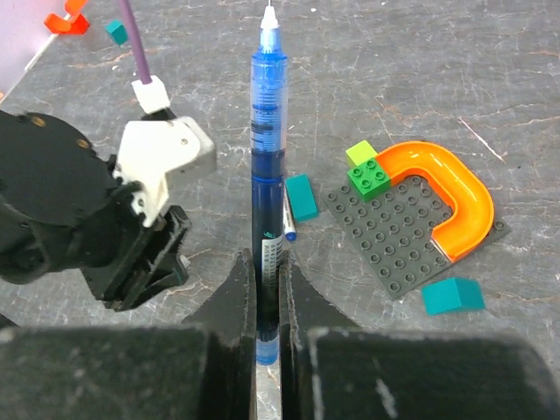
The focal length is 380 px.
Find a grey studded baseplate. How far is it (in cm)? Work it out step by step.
Position in the image: (387, 224)
Edge pixels: (360, 250), (438, 195)
Span in the image = √((438 - 360)² + (250 - 195)²) = 95 px
Real span ≈ 9.4 cm
Distance = focal length × real span / span in the image = 380 × 9.4 / 95 = 37.6 cm
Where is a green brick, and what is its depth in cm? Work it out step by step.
Position in the image: (371, 181)
Edge pixels: (360, 165), (379, 193)
Span in the image = √((379 - 360)² + (193 - 165)²) = 34 px
Real span ≈ 3.4 cm
Distance = focal length × real span / span in the image = 380 × 3.4 / 34 = 38.0 cm
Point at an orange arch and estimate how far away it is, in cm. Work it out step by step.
Position in the image: (412, 158)
Edge pixels: (407, 142), (480, 242)
Span in the image = √((480 - 407)² + (242 - 142)²) = 124 px
Real span ≈ 11.9 cm
Distance = focal length × real span / span in the image = 380 × 11.9 / 124 = 36.5 cm
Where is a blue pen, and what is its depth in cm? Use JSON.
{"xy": [269, 57], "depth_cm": 9.2}
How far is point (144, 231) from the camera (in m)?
0.263
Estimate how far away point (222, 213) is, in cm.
43.6
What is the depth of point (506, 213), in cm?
35.8
